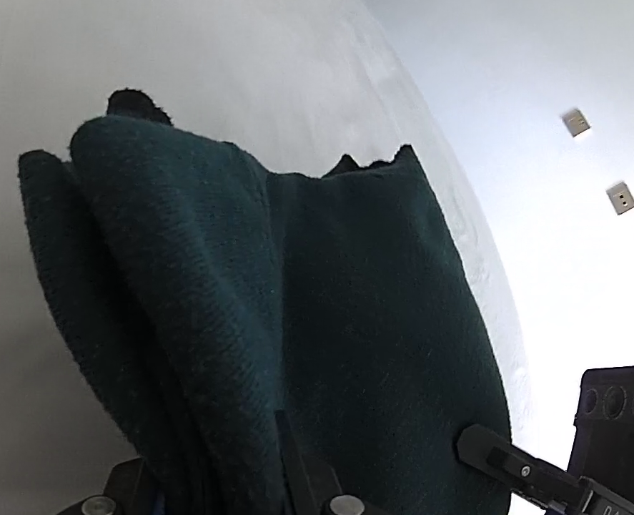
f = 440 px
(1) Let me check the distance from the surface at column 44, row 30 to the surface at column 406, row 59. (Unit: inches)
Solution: About 78.6 inches, straight-line.
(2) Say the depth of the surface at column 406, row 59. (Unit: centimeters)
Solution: Roughly 195.5 centimeters.
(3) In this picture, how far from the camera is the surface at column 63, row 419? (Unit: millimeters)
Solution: It's 150 millimeters away.
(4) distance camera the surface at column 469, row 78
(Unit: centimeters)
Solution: Close to 171.2 centimeters.
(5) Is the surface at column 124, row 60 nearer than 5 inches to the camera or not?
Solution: Nope
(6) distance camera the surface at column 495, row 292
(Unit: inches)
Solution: Around 26.7 inches.
